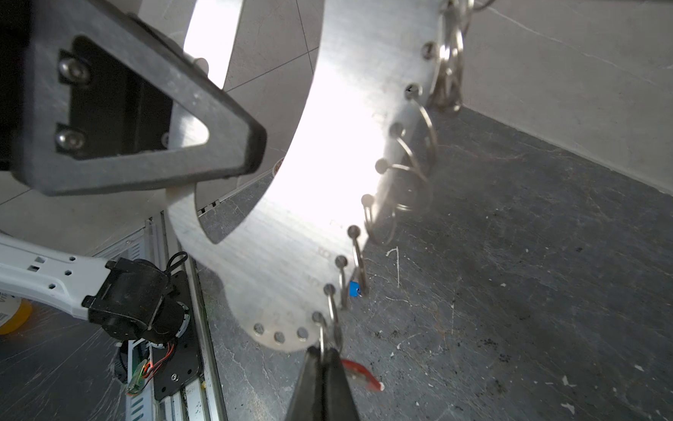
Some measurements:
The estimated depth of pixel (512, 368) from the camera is 315 mm.
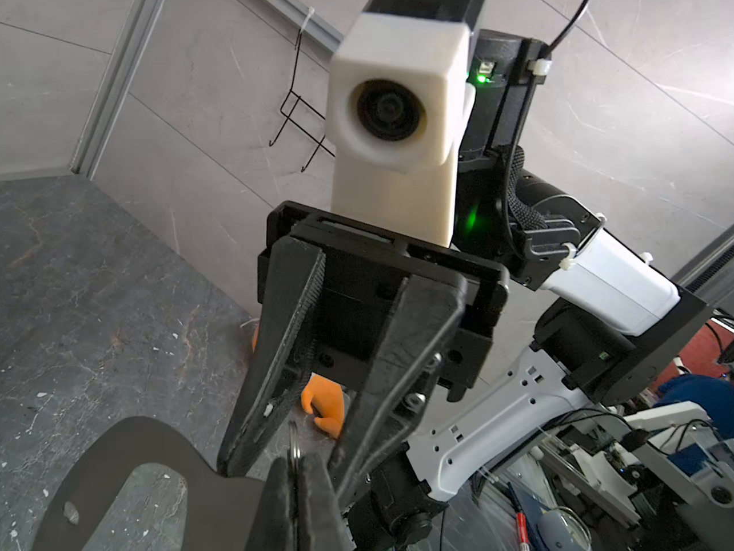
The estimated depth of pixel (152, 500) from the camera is 381 mm.
